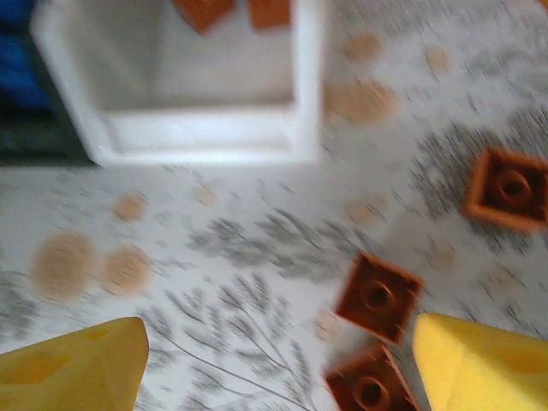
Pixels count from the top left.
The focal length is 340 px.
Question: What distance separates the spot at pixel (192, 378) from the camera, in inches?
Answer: It's 6.9 inches away.

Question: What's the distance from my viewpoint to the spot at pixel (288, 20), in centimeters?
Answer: Around 21.1 centimeters.

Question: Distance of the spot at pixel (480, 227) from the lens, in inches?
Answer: Maybe 6.8 inches.

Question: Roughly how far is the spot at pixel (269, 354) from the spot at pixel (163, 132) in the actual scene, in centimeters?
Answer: 12.5 centimeters

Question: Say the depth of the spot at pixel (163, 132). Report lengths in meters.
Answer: Close to 0.165 meters.

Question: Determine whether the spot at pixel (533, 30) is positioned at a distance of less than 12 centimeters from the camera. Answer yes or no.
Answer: no

